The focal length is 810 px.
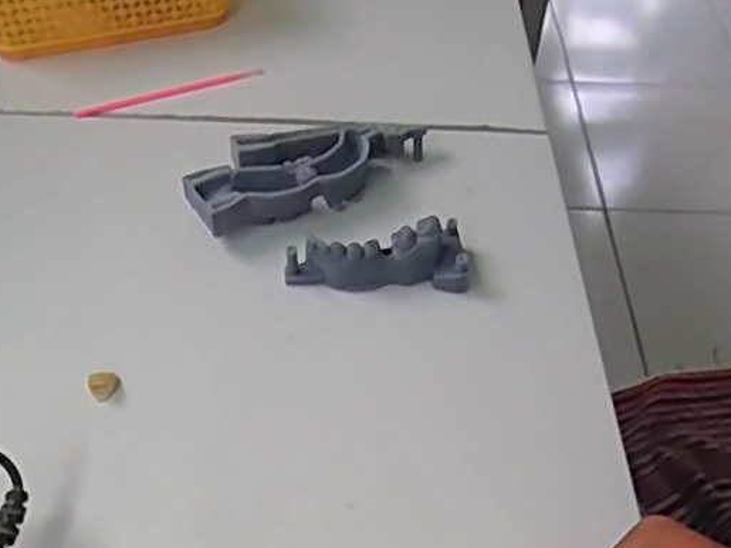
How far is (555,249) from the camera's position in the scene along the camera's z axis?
1.128 feet

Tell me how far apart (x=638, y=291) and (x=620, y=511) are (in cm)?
156.0

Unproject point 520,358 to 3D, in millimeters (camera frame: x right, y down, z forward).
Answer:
(59, 32, 308)

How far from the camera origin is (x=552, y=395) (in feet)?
0.978

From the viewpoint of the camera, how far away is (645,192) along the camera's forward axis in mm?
1820

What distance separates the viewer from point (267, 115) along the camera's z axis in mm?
396

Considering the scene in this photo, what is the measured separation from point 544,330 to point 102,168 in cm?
20.8

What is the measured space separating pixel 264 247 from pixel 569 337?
0.129 m

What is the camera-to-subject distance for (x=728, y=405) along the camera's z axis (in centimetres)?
120.1

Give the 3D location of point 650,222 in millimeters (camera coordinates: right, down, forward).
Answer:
(593, -108, 1667)

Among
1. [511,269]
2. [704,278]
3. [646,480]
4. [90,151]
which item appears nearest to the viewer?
[511,269]

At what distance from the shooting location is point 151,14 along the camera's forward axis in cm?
42.4

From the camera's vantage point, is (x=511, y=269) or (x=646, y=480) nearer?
(x=511, y=269)

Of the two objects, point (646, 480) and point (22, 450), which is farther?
point (646, 480)

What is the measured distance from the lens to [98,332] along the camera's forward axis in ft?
1.010

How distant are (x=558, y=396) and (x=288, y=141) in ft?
0.521

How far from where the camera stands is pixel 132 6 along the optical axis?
41.7cm

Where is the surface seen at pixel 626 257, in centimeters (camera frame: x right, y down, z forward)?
(56.8, -3.5, 174.7)

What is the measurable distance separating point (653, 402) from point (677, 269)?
1.853 feet

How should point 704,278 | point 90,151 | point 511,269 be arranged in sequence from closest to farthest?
point 511,269, point 90,151, point 704,278

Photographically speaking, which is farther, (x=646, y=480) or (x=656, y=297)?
(x=656, y=297)

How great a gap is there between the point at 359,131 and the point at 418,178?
0.035 metres

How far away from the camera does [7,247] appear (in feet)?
1.092
